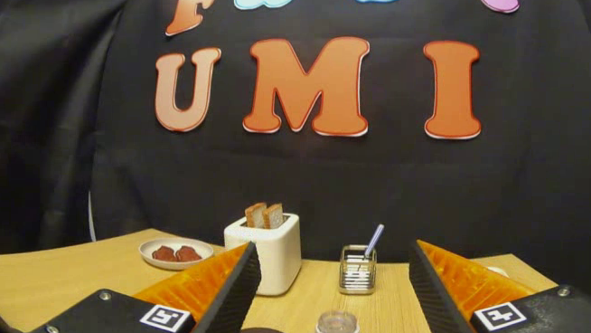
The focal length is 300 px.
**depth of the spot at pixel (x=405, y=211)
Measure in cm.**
around 65.3 cm

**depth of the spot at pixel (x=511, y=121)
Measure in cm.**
around 57.2 cm

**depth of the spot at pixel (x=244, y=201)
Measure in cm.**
around 76.4 cm

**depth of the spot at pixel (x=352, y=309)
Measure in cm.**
around 44.6 cm

